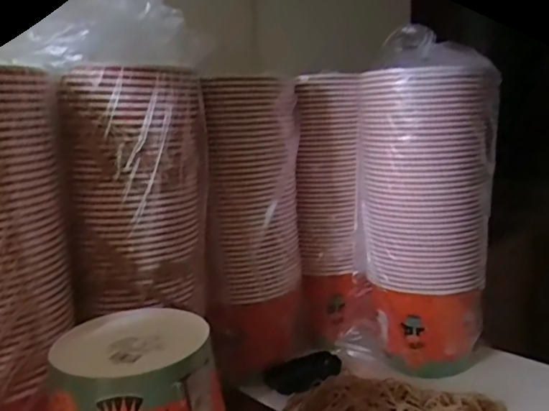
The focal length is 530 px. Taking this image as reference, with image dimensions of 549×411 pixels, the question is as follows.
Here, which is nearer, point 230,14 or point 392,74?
point 392,74

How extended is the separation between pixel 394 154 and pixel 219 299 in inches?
11.97

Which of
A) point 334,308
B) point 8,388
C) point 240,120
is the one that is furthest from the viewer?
point 334,308

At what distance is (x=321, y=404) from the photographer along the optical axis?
2.101 ft

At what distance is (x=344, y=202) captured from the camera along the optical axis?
79.5cm

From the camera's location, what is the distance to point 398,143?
708 mm

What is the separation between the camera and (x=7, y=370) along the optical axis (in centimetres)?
49.6

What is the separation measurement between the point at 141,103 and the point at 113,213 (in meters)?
0.121

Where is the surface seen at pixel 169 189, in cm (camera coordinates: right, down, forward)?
(-11.7, -1.8, 58.9)

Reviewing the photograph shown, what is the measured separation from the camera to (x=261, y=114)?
675 mm

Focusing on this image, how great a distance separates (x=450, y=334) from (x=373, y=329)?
109 mm

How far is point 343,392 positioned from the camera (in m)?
0.643

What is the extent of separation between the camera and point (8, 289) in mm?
486

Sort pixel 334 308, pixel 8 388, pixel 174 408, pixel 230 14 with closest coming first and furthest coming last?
pixel 174 408
pixel 8 388
pixel 334 308
pixel 230 14

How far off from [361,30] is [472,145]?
1.034 ft

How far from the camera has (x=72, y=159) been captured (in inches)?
22.12

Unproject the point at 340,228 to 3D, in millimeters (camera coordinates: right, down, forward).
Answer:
(100, 35, 798)

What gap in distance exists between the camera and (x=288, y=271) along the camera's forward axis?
2.492ft

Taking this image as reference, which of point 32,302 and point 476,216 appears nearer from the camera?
point 32,302

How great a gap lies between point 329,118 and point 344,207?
0.136 meters

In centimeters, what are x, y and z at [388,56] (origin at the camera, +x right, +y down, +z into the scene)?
(17.8, -23.2, 82.2)

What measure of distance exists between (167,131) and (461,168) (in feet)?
1.327

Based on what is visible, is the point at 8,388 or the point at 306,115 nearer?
the point at 8,388
